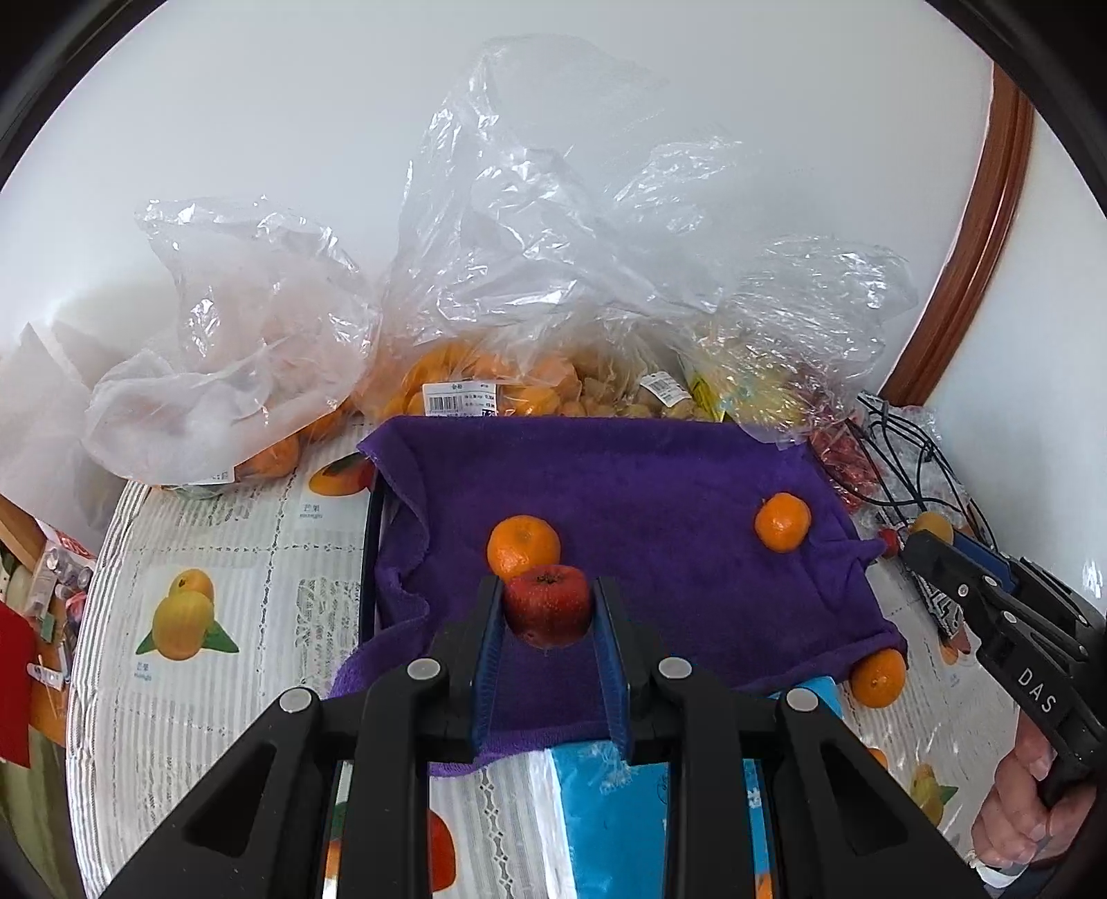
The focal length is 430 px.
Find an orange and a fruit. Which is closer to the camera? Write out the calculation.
Orange: at (520, 544), depth ≈ 22.7 cm
Fruit: at (547, 604), depth ≈ 10.7 cm
Comparison: 10.7 < 22.7
Closer: fruit
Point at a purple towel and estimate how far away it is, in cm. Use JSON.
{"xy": [655, 507], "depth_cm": 29.7}
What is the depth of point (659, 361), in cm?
30.6
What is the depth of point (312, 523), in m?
0.25
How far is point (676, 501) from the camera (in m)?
0.30
